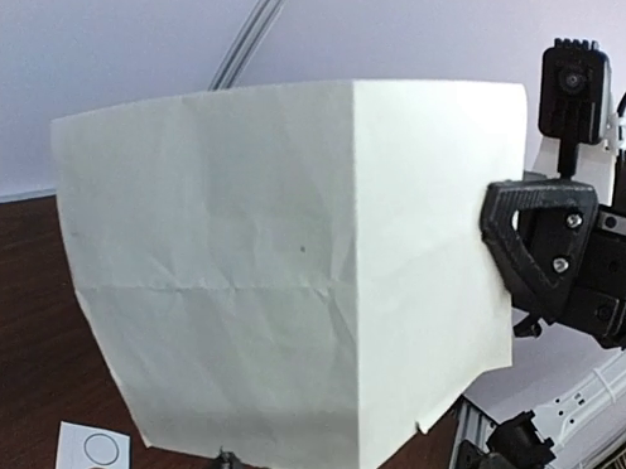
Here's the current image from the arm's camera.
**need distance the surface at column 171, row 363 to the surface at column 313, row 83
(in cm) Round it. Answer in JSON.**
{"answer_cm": 9}

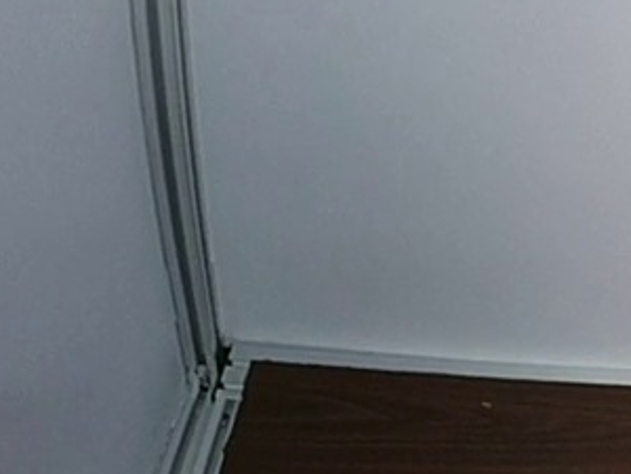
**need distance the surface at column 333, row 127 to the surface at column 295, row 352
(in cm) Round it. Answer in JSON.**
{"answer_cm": 21}

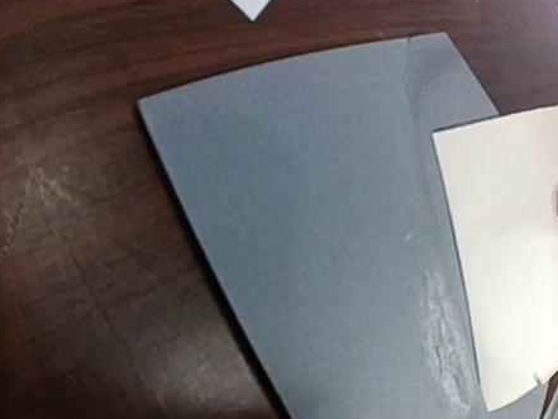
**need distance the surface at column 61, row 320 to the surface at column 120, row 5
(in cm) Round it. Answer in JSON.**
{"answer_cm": 6}

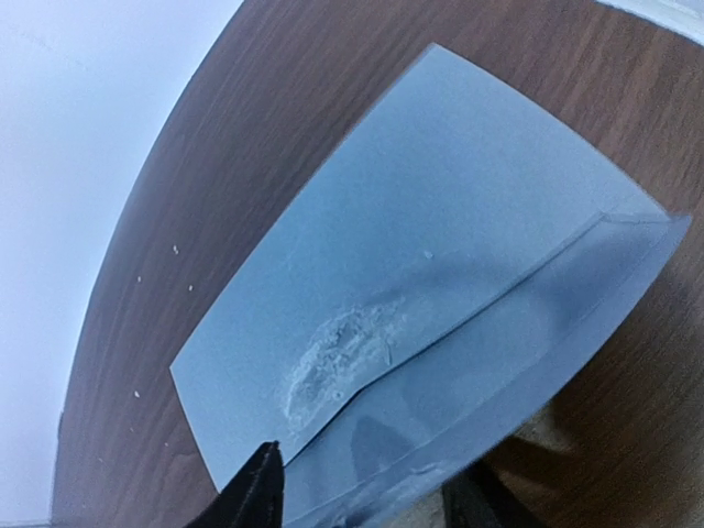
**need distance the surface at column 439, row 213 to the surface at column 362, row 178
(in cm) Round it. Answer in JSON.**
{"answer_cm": 4}

